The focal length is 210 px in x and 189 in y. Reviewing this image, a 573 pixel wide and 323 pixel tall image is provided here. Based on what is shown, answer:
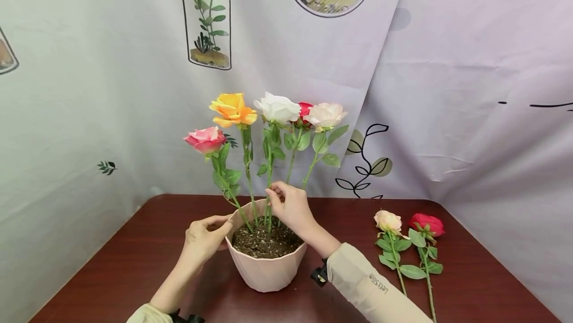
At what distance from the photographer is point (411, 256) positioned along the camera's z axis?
0.527 m

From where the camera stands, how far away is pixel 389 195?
28.39 inches

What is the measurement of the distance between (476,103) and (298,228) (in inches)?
20.77

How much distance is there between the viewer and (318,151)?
440 millimetres

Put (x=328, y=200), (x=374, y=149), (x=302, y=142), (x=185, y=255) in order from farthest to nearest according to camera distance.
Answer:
(x=328, y=200) → (x=374, y=149) → (x=302, y=142) → (x=185, y=255)

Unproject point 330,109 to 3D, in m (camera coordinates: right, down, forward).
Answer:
(0.079, -0.114, 0.408)

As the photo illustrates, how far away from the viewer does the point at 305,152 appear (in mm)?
637

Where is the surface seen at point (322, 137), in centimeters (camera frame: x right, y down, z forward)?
(6.8, -5.8, 44.9)

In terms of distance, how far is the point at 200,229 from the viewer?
0.366 m

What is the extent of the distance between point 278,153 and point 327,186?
1.088ft

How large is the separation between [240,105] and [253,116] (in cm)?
4.2

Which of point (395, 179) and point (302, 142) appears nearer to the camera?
point (302, 142)

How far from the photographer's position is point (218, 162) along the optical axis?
1.331 ft

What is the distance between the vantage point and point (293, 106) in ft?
1.244

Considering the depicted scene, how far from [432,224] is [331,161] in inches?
14.44

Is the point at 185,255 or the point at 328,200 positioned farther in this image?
the point at 328,200

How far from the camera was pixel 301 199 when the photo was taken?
0.381m

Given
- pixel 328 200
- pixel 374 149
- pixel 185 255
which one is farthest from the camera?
pixel 328 200

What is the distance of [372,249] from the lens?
53.9 cm

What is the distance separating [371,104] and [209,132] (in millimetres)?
410

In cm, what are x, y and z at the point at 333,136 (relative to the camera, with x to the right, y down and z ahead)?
(8.8, -5.8, 42.8)

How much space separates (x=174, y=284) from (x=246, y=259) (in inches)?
4.23
